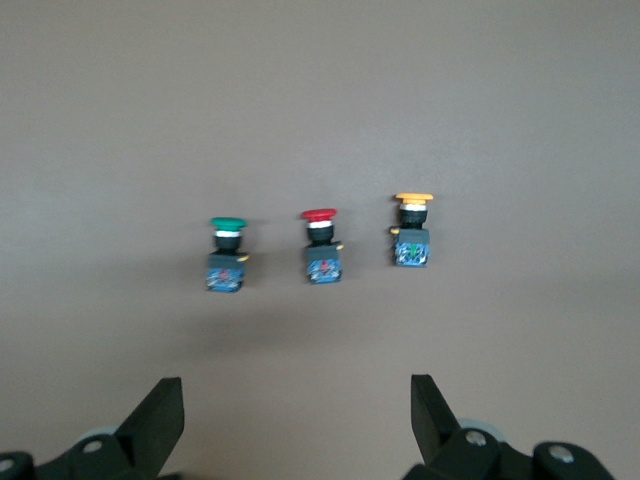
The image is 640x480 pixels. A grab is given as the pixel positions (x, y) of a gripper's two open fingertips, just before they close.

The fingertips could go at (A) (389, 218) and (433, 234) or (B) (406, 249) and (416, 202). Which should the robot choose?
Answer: A

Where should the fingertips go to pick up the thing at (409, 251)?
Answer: [[381, 227], [434, 230]]

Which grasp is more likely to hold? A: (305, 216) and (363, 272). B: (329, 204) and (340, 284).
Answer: B

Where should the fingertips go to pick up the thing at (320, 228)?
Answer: [[297, 247], [350, 243]]

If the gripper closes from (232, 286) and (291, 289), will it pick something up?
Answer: No

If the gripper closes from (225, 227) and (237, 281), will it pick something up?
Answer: No

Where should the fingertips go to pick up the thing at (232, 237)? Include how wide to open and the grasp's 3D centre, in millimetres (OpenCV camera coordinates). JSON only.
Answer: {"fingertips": [[205, 252], [257, 255]], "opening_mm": 59, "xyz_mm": [-101, 13, 430]}

